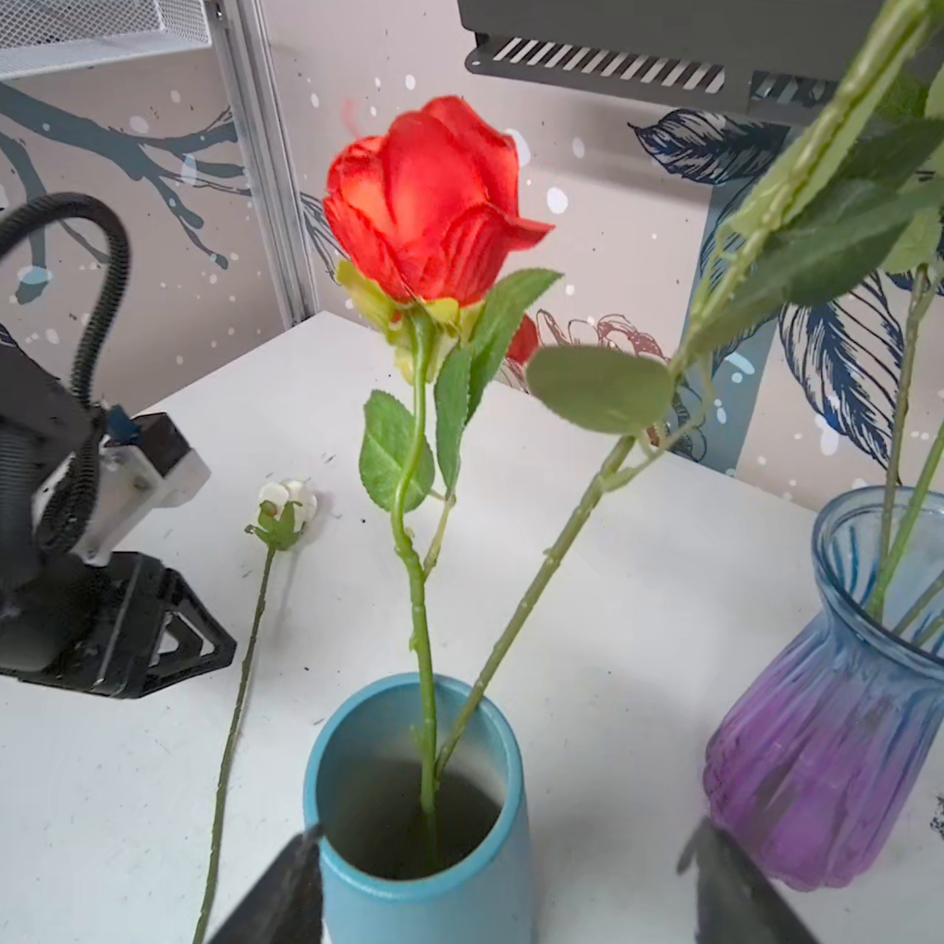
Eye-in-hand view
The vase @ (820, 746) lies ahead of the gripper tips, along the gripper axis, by 161 mm.
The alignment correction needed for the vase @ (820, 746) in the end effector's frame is 155 mm right and 151 mm down.
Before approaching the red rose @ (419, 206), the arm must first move 25 mm left and 78 mm up.
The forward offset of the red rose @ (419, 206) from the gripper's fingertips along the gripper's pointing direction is 141 mm.
